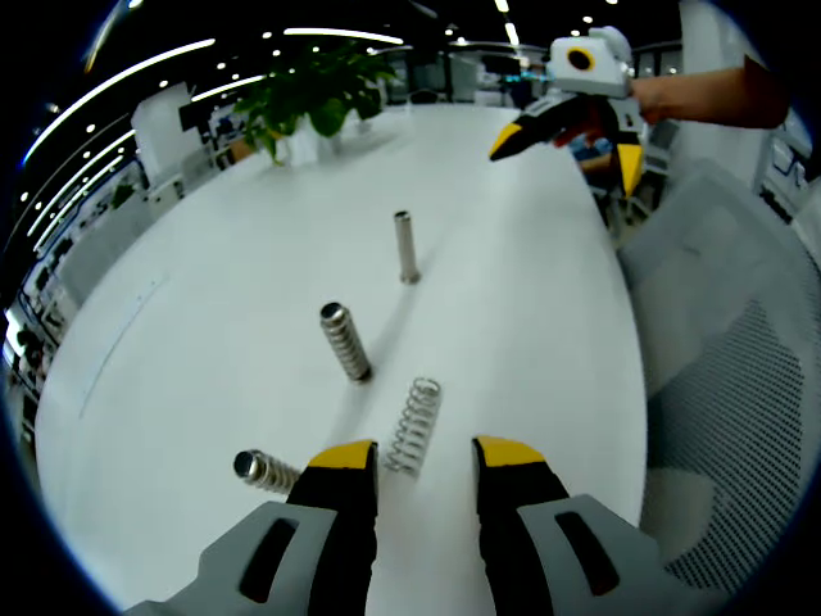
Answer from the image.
Query: Would a 0.8cm slot accommodate the loose spring widthwise? Answer yes or no.
Result: no
Query: How far off is the loose spring from whoever took this picture? Tell me briefly.
Result: Looks like 13.9cm.
